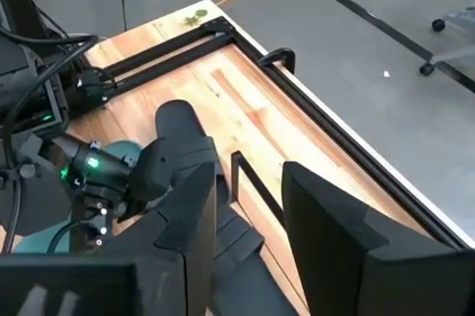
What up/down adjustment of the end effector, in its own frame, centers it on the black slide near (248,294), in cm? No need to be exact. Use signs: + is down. 30
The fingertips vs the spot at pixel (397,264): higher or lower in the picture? higher
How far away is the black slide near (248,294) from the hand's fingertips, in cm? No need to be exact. 38
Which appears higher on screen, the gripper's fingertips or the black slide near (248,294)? the gripper's fingertips
